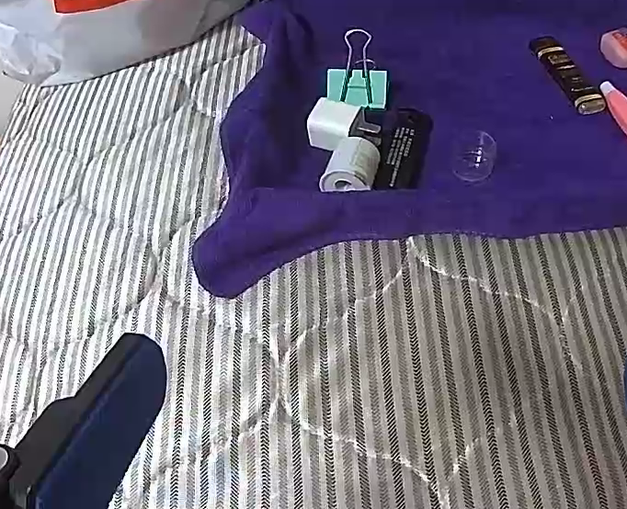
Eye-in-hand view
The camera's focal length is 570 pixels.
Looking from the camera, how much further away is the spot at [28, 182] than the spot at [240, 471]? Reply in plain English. That's about 126 millimetres.
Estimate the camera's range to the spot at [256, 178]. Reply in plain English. I'd estimate 316 millimetres.
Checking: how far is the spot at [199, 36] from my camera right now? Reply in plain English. The spot at [199, 36] sits about 453 millimetres away.
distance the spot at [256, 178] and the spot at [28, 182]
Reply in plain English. The distance is about 203 millimetres.
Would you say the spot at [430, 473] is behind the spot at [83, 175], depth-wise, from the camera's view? no
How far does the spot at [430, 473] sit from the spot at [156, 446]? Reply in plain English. ~139 millimetres
